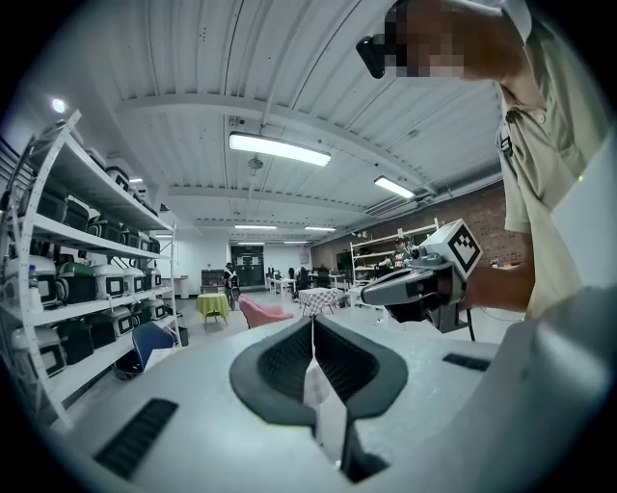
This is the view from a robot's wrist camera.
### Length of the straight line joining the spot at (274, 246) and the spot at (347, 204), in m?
2.995 m

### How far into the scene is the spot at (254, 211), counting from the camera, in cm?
396.0 cm

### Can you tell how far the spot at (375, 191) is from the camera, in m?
3.238 m

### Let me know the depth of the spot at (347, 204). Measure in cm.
396.3 cm

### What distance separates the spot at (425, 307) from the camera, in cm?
18.1 cm

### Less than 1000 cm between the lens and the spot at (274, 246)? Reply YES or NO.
YES

